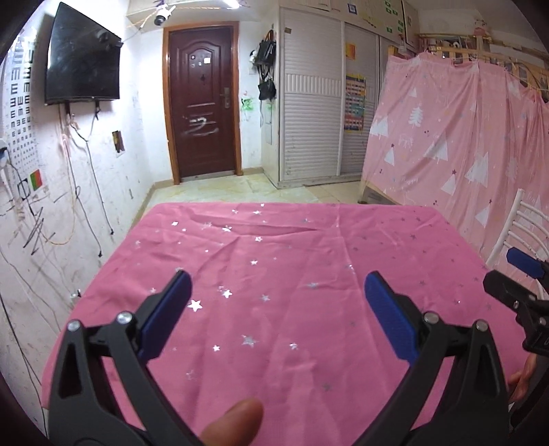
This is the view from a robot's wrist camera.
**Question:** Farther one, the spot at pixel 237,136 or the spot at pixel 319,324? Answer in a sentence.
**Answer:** It would be the spot at pixel 237,136.

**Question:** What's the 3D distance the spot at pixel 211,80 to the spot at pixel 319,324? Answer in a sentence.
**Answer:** It's about 9 feet.

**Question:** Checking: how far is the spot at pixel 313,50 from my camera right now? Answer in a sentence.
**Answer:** The camera is 5 feet from the spot at pixel 313,50.

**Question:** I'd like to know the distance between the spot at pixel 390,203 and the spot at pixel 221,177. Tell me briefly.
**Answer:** Looks like 7 feet.

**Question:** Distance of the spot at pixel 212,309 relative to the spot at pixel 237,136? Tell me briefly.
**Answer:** Around 8 feet, point to point.

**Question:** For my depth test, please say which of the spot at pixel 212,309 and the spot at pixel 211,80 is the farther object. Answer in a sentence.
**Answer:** My answer is the spot at pixel 211,80.

